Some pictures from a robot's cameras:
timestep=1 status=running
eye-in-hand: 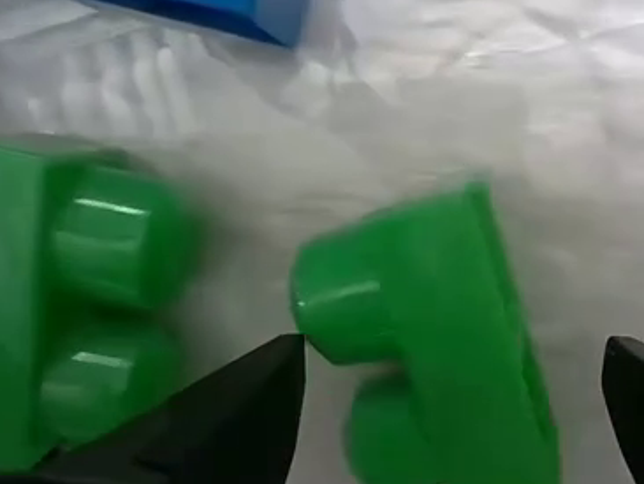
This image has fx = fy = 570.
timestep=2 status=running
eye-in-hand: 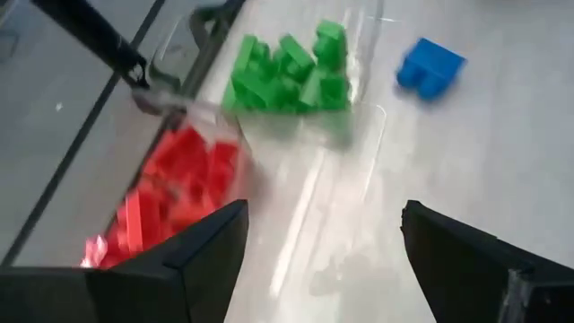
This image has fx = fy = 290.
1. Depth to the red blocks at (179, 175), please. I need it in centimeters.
Approximately 36.0 cm
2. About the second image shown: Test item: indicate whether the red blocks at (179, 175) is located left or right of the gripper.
Left
